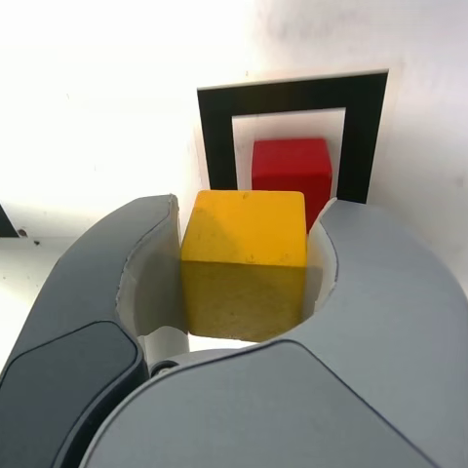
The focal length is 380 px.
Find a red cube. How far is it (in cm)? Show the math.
Position in the image: (285, 165)
Opposite edges: (252, 184), (331, 184)
Apparent size = 331 − 252 = 79 px
Actual size ≈ 3.9 cm
Distance = focal length × actual size ÷ apparent size = 380 × 3.9 ÷ 79 = 18.8 cm
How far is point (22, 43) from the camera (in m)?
0.214
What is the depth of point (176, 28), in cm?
19.4
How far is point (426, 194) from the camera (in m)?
0.226
